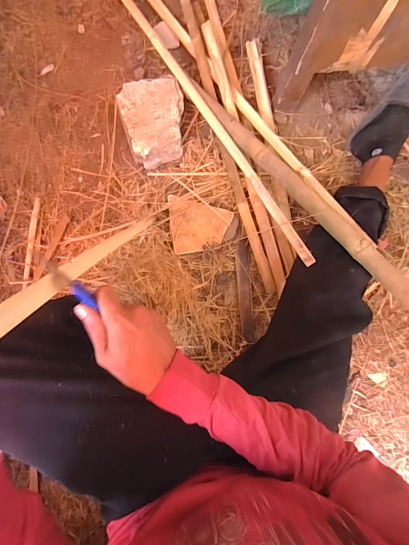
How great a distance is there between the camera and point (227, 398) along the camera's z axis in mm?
324

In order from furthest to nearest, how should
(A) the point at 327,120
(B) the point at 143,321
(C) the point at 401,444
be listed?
(A) the point at 327,120
(C) the point at 401,444
(B) the point at 143,321

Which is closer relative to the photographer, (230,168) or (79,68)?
(230,168)

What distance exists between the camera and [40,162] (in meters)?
0.854

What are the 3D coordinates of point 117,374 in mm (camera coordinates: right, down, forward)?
(-90, 106, 302)

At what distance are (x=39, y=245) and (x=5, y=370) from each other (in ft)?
1.904

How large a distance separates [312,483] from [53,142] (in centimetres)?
96.5

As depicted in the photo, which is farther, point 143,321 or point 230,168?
point 230,168

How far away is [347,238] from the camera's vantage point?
2.124 feet

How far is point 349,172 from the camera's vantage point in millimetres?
839

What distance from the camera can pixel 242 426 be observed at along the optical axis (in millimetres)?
315

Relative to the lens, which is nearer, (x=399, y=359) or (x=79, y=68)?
(x=399, y=359)

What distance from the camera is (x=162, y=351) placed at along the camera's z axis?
0.316m

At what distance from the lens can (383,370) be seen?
76.6 centimetres

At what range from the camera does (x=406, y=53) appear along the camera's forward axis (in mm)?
739

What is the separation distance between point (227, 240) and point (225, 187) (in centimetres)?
13.3

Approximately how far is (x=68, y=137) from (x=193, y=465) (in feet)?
2.875

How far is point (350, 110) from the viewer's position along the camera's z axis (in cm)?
89.8

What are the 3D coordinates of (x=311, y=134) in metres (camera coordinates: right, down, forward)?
(0.283, -0.363, 0.867)

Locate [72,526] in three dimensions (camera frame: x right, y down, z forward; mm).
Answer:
(-313, 601, 660)

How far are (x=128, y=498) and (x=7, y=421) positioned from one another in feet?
0.610

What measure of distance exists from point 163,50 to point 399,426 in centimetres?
112.0

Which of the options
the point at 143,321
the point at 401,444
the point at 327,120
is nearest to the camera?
the point at 143,321
